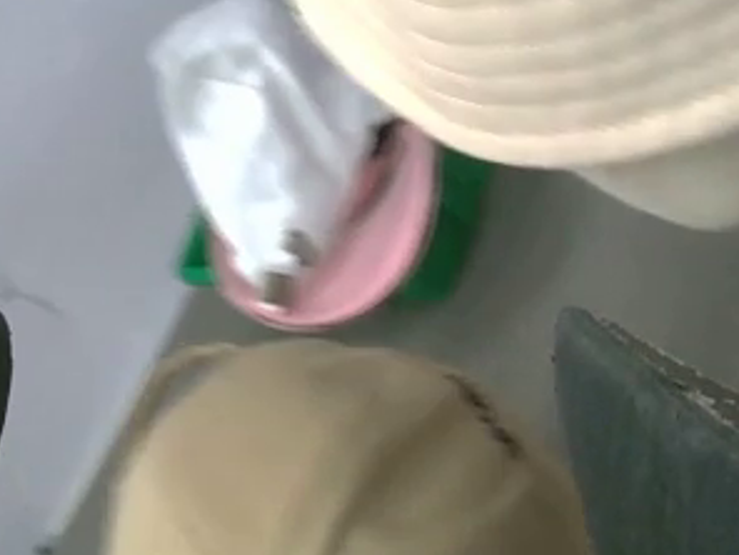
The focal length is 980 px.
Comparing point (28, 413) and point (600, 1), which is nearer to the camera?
point (600, 1)

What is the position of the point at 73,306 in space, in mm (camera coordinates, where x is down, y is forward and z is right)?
(26, 888, -272)

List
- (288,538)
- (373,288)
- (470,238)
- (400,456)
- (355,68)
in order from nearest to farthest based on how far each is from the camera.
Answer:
(355,68)
(288,538)
(400,456)
(373,288)
(470,238)

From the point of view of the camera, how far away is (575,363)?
0.141 metres

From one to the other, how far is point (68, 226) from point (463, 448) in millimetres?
591

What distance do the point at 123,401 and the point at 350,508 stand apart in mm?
653

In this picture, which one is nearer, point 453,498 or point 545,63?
point 545,63

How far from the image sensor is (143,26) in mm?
872

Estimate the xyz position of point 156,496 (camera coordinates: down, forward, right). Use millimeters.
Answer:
(79, 359, -78)

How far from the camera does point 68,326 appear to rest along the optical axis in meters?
0.889

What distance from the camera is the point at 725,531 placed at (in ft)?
0.311

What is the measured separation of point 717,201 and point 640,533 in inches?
4.93

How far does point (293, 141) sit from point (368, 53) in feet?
1.190

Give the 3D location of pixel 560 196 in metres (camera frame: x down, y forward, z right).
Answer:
(-0.052, 0.625, 0.120)

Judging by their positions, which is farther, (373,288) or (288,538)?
(373,288)

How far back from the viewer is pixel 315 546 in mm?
323

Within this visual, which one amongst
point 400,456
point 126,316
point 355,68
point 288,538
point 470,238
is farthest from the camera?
point 126,316

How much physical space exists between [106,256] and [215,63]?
0.369 metres

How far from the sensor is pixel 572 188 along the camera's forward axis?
0.619 m

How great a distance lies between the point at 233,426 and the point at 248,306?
0.244 meters

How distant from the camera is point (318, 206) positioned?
58.5 centimetres

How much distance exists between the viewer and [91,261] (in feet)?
2.918

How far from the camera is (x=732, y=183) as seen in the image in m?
0.215
